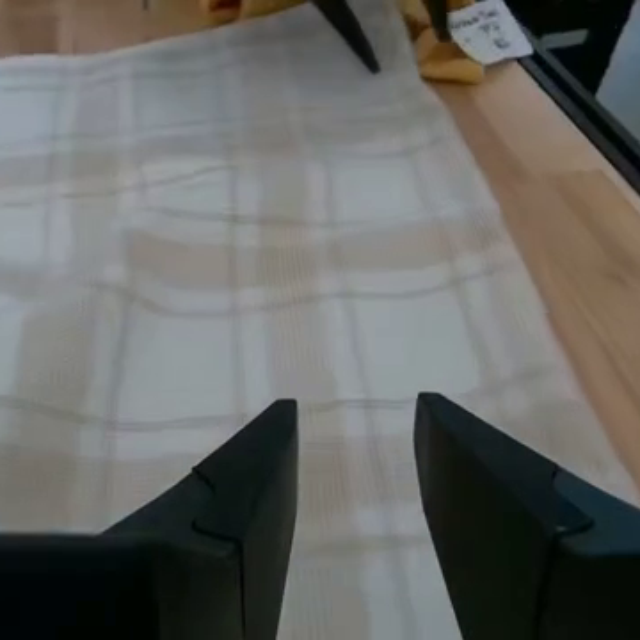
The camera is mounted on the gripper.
Question: Break down the path from the hand to the cloth at (146, 267) into its three gripper-frame parts. (Unit: inches)
Answer: Left by 2.8in, up by 0.1in and forward by 4.5in.

